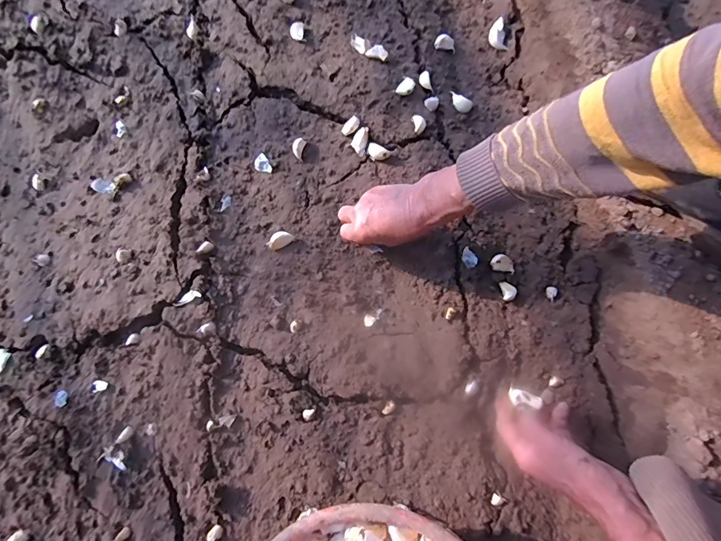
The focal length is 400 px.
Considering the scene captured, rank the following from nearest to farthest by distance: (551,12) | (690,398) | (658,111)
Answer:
(658,111), (690,398), (551,12)

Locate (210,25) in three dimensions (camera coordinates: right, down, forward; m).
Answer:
(-0.234, -0.377, 0.615)

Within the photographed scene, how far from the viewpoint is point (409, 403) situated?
0.505m

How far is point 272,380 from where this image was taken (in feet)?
1.623

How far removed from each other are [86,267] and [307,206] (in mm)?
302

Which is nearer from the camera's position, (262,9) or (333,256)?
(333,256)

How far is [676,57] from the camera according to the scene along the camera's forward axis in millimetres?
275

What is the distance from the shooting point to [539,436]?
0.404m

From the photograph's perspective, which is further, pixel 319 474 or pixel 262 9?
pixel 262 9

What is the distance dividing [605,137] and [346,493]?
461mm

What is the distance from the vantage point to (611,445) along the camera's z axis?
0.500m

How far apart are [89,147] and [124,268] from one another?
0.669 feet

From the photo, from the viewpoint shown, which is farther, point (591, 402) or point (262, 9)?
point (262, 9)

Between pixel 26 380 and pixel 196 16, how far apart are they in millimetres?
574

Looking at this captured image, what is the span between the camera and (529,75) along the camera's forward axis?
60.2 centimetres

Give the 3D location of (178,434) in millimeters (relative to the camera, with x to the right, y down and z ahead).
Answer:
(-227, 204, 480)

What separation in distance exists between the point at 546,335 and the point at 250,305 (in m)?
0.388

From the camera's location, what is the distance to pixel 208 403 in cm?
48.6

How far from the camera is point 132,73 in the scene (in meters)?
0.587

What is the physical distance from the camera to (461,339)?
1.678 feet

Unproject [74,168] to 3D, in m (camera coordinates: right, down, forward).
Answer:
(-0.411, -0.146, 0.555)

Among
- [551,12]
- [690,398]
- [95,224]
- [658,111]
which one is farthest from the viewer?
[551,12]

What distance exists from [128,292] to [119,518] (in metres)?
0.277
